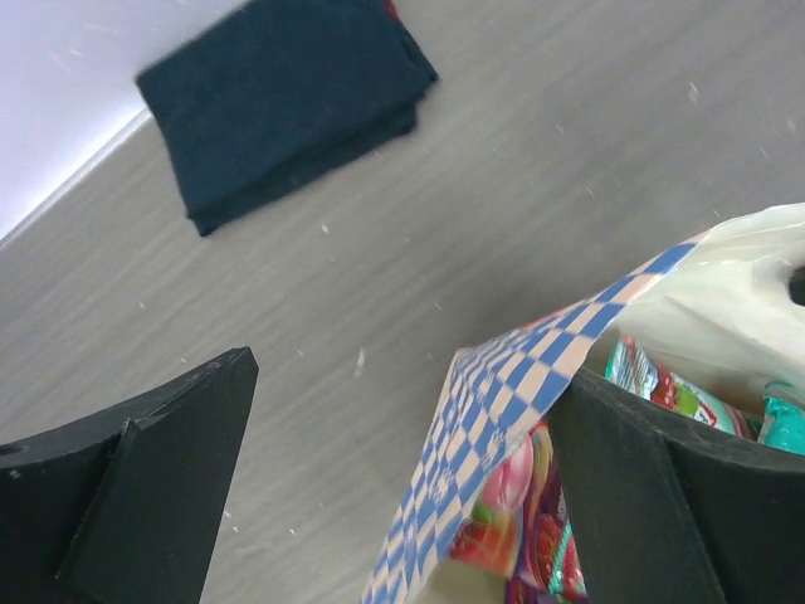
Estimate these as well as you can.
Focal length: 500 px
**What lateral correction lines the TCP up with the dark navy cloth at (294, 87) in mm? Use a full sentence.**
To be in line with the dark navy cloth, the fingertips should slide 93 mm left.

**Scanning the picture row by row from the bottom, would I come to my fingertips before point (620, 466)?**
No.

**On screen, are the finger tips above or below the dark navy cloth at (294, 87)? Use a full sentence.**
The finger tips appear below the dark navy cloth at (294, 87) in the image.

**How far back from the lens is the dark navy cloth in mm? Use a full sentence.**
The dark navy cloth lies at roughly 426 mm from the camera.

